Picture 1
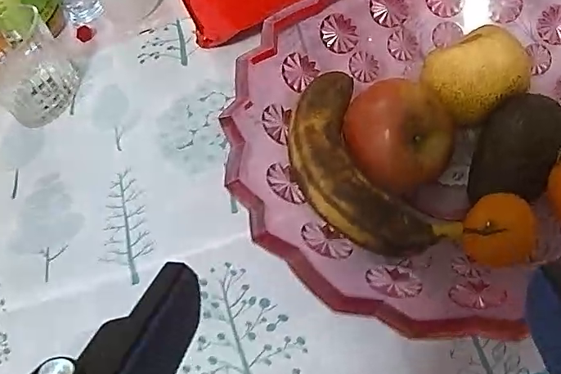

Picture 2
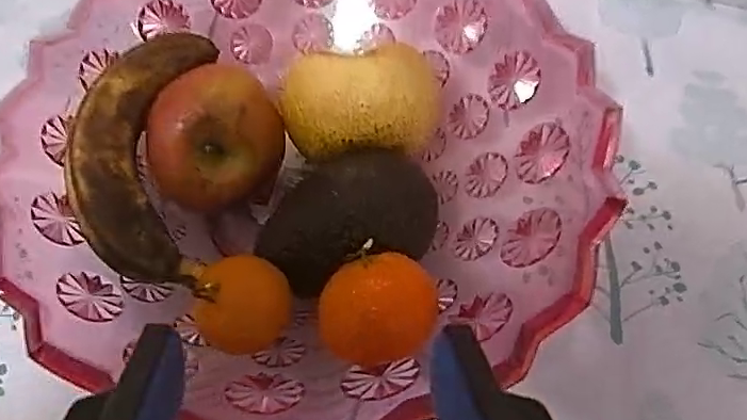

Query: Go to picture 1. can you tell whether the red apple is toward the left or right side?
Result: right
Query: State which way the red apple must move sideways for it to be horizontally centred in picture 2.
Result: right
